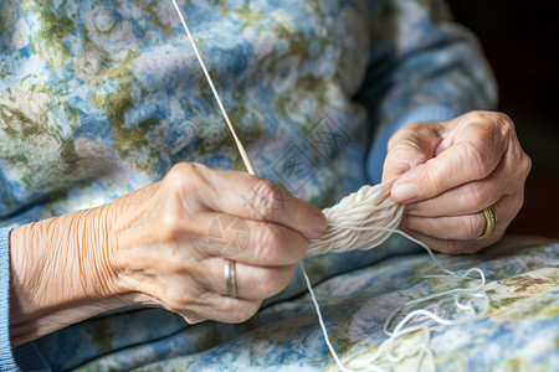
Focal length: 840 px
- more remote of the sleeve cuff at pixel [394, 128] and the gold ring at pixel [230, 278]: The sleeve cuff
